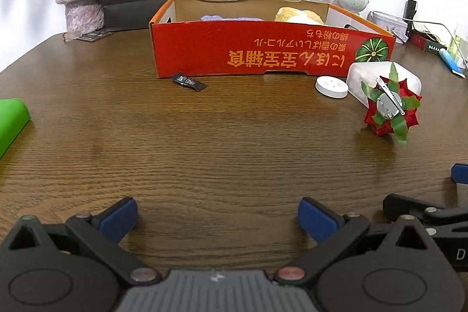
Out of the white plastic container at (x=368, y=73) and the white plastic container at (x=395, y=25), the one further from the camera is the white plastic container at (x=395, y=25).
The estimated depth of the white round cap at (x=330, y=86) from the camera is 267 millimeters.
